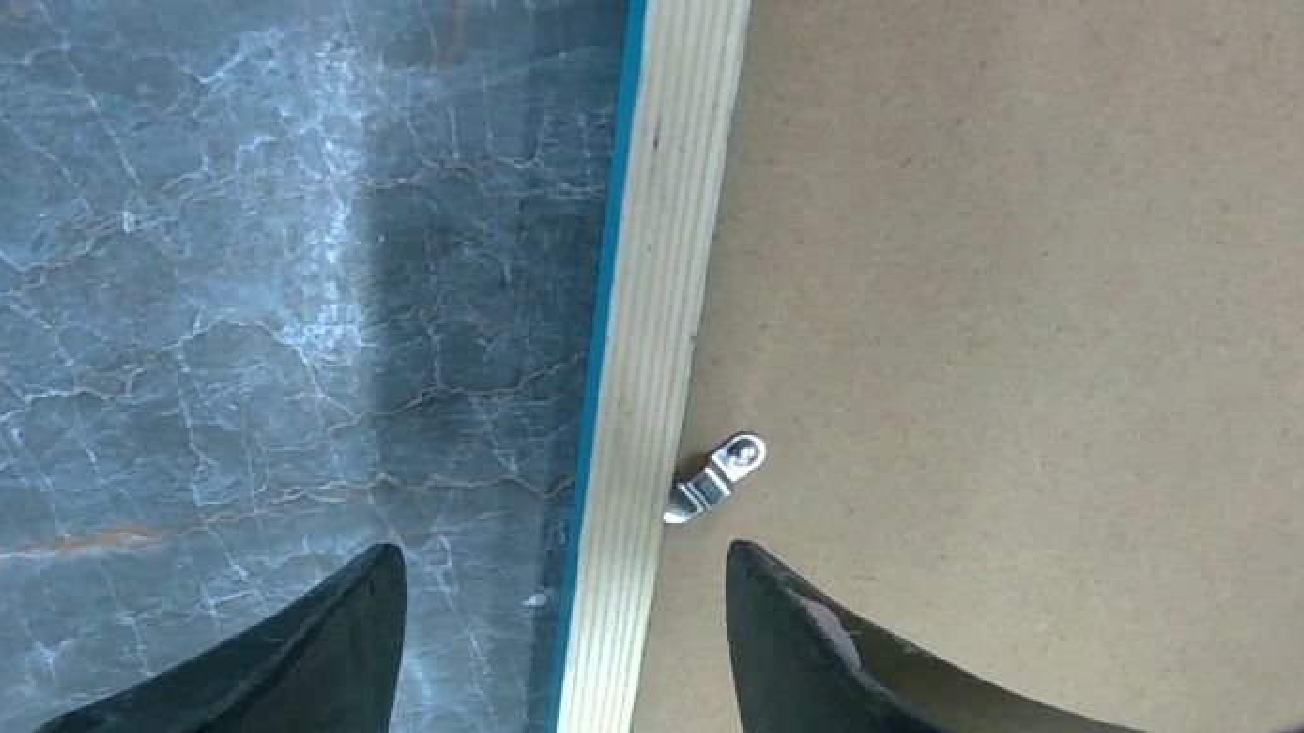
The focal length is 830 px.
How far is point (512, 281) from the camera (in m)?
0.149
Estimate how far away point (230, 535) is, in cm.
16.9
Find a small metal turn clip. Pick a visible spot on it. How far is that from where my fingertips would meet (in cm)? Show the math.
Where the fingertips would meet: pixel (561, 564), depth ≈ 14.9 cm
Small metal turn clip: pixel (703, 491), depth ≈ 17.0 cm
Ahead = object depth − fingertip depth = 17.0 − 14.9 = 2.1 cm
Right of the fingertips ≈ 2.9 cm
Down from the fingertips ≈ -1.2 cm
Straight-line distance = √(ahead² + right² + down²) = √(2.1² + 2.9² + (-1.2)²) = 3.8 cm
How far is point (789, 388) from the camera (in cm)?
16.1
